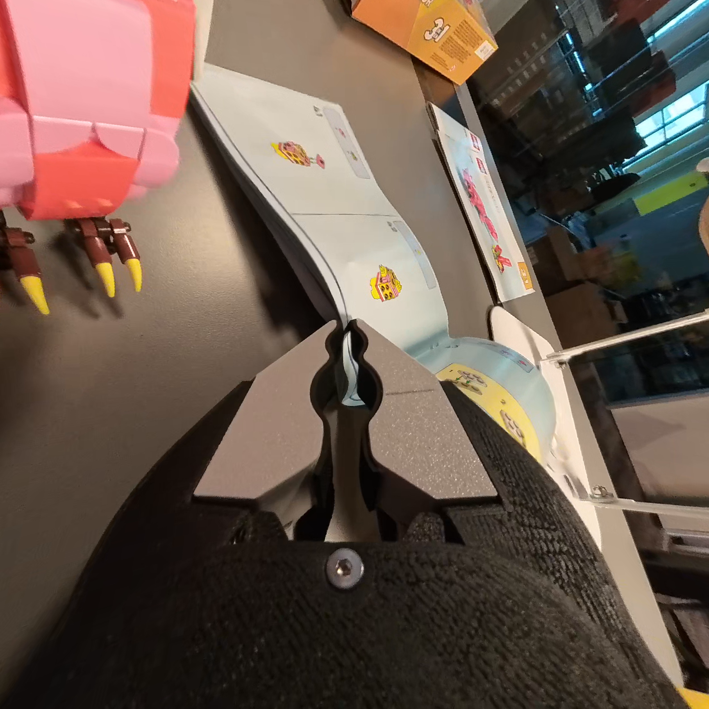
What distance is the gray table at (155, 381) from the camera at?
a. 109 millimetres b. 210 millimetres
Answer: a.
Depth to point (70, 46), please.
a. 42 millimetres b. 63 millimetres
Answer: a.
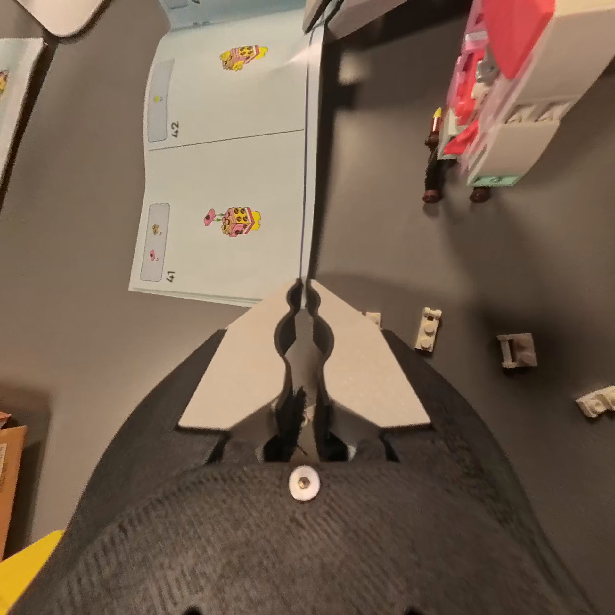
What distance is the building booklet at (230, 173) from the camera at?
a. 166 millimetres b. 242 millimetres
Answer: a.
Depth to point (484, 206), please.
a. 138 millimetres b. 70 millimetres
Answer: a.
